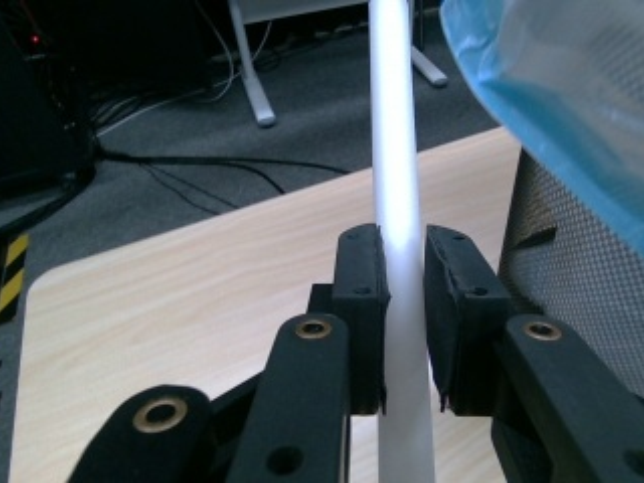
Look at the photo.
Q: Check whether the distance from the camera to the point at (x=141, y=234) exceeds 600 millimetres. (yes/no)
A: yes
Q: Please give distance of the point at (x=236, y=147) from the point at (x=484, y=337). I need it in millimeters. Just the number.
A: 1635
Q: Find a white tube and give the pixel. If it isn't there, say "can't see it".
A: (x=397, y=182)
